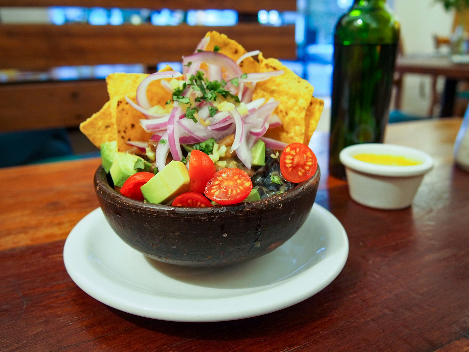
From the lens, pixel x=101, y=117 is about 41.6 centimetres away.
The stone bowl at x=207, y=224 has a depth from the camera of 30.8 centimetres.
Measured from the camera, the tortilla chip at x=288, y=99 is 40.5 centimetres away.
The actual distance between the small white dipping cup at x=384, y=177 and the diced avocado at x=167, y=183 is close to 23.3 centimetres.
The diced avocado at x=167, y=183 sits 32.0 centimetres from the camera.
Along the camera's viewing axis, the small white dipping cup is 47.4 centimetres out.
